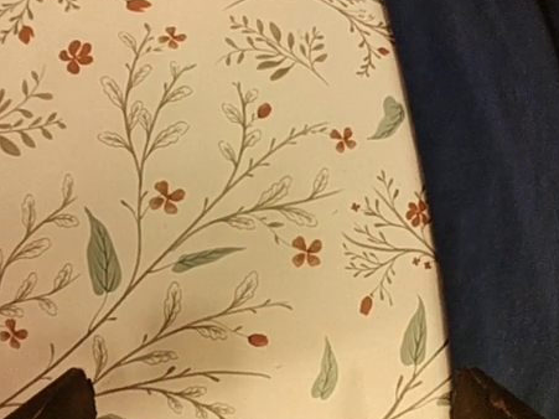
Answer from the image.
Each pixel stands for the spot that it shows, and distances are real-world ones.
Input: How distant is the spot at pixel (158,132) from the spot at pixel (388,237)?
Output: approximately 11.2cm
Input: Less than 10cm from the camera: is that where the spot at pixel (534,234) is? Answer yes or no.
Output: no
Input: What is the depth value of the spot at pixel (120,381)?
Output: approximately 15.2cm
